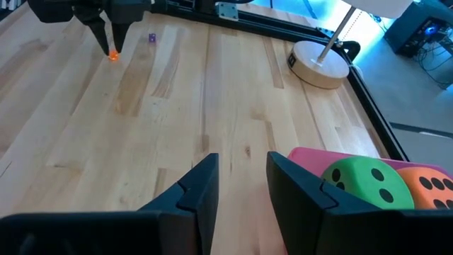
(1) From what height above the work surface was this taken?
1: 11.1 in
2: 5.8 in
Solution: 1
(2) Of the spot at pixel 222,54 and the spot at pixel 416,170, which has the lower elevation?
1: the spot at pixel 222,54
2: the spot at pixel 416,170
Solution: 1
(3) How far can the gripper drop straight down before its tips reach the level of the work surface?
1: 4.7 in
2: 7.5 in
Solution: 2
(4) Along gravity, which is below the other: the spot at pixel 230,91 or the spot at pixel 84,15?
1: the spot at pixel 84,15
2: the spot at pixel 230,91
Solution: 2
